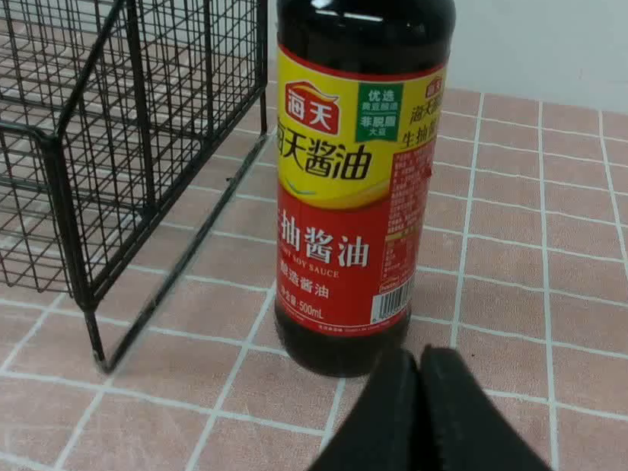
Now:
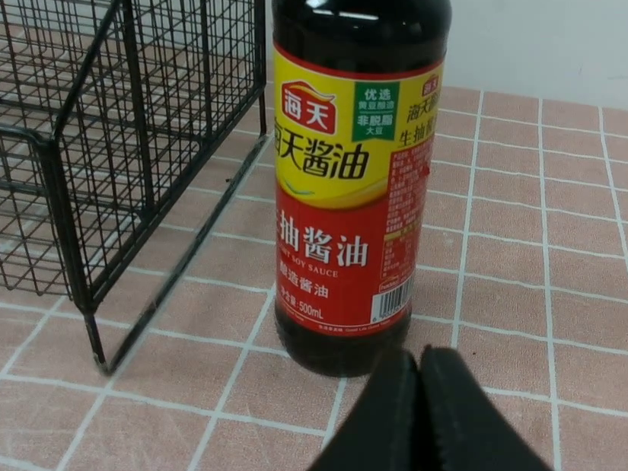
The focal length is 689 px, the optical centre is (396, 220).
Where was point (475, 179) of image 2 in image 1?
[475, 181]
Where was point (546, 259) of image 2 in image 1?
[545, 261]
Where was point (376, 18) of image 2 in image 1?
[381, 20]
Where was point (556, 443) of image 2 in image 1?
[554, 445]
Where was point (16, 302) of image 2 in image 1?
[15, 299]
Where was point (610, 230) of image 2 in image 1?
[610, 233]
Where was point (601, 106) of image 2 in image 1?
[601, 110]
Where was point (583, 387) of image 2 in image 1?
[581, 390]
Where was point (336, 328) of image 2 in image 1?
[335, 328]
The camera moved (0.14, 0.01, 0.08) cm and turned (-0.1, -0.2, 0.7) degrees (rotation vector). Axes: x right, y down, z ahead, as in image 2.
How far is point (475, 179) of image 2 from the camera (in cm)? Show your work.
Same point in image 1: (475, 181)
Lens distortion: small
Corrected for the turn = (475, 181) rotated by (0.1, 0.2, -0.7) degrees = (477, 179)
Disparity in x = 477 − 475 = 2 px, too small to triangulate
Depth ≈ 49.0 cm
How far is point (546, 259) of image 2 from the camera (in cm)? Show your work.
Same point in image 1: (545, 261)
Lens distortion: small
Corrected for the turn = (545, 261) rotated by (0.1, 0.2, -0.7) degrees = (548, 258)
Disparity in x = 548 − 546 = 2 px, too small to triangulate
Depth ≈ 42.2 cm
